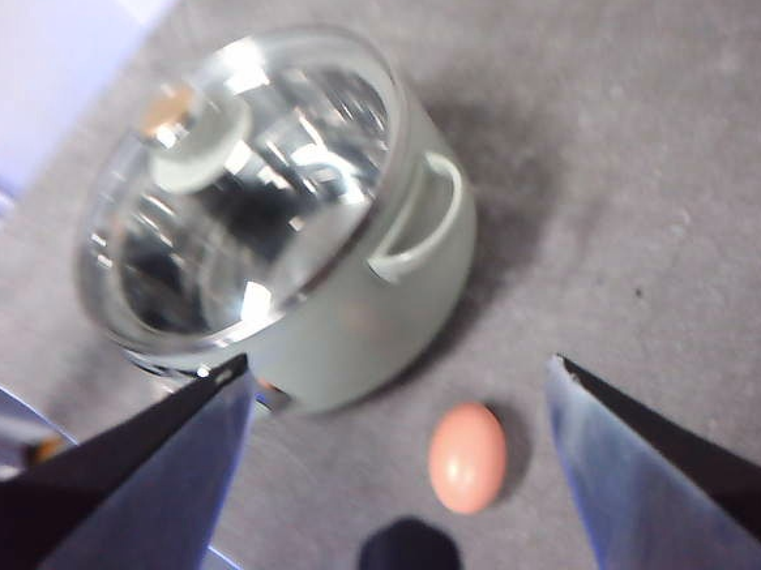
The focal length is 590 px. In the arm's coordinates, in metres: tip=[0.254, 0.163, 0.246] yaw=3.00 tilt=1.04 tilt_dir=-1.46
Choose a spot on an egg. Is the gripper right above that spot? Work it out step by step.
Egg: at (466, 455)
Where the gripper would land: (569, 546)
Error right in the picture ~ -0.042 m
Error up in the picture ~ 0.041 m
Picture right, in the arm's axes = (cos(yaw), sin(yaw)) = (cos(3.00), sin(3.00)) = (-0.990, 0.141)
Picture up, in the arm's axes = (-sin(yaw), cos(yaw)) = (-0.141, -0.990)
Move = error right * picture right + error up * picture up = -0.042 * (-0.990, 0.141) + 0.041 * (-0.141, -0.990) = (0.036, -0.047) m
New position = tip + move = (0.254, 0.163) + (0.036, -0.047) = (0.290, 0.116) m
Distance to move = sqrt(0.036**2 + (-0.047)**2) = 0.059 m
Lined up (within 0.02 m)? 0.059 >= 0.02, so no
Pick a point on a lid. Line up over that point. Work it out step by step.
Lid: at (287, 138)
Where the gripper would land: (569, 546)
Error right in the picture ~ -0.150 m
Error up in the picture ~ 0.275 m
Picture right, in the arm's axes = (cos(yaw), sin(yaw)) = (cos(3.00), sin(3.00)) = (-0.990, 0.141)
Picture up, in the arm's axes = (-sin(yaw), cos(yaw)) = (-0.141, -0.990)
Move = error right * picture right + error up * picture up = -0.150 * (-0.990, 0.141) + 0.275 * (-0.141, -0.990) = (0.110, -0.293) m
New position = tip + move = (0.254, 0.163) + (0.110, -0.293) = (0.364, -0.130) m
Distance to move = sqrt(0.110**2 + (-0.293)**2) = 0.313 m
Already lined up (within 0.02 m)? 0.313 >= 0.02, so no
